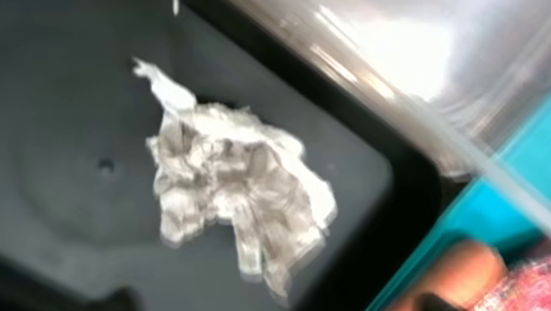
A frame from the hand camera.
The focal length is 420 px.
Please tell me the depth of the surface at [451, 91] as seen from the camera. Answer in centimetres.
20.6 centimetres
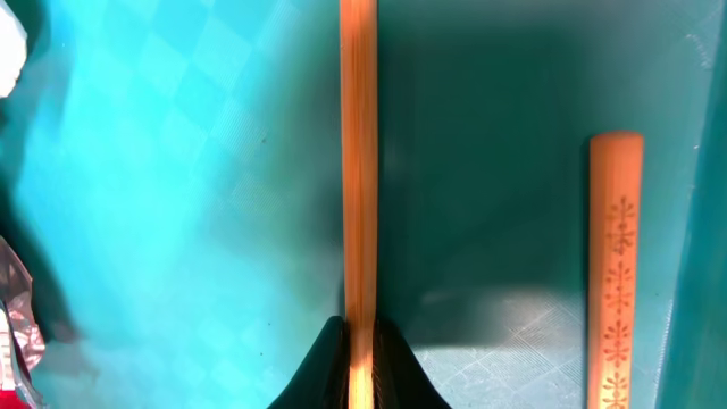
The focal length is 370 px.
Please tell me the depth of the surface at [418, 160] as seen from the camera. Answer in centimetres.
8.0 centimetres
